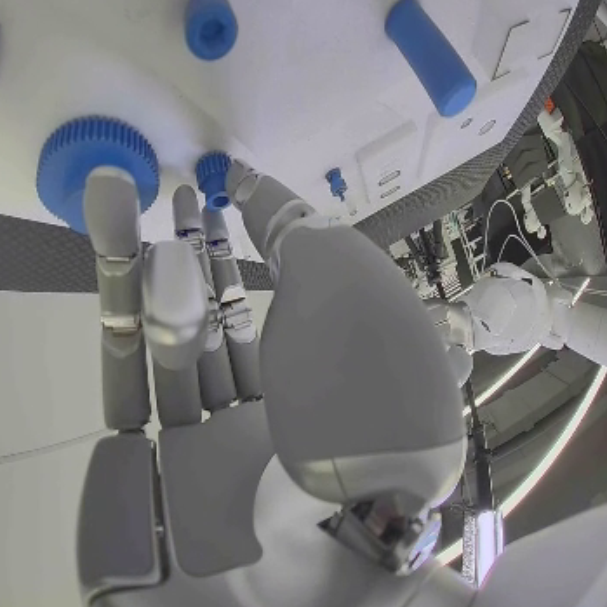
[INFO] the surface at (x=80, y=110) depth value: 0.049 m
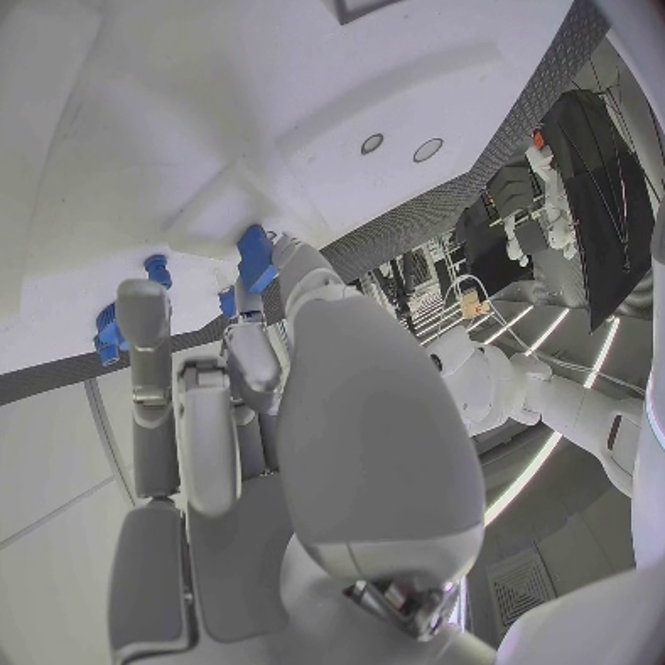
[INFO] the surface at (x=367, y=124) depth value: 0.086 m
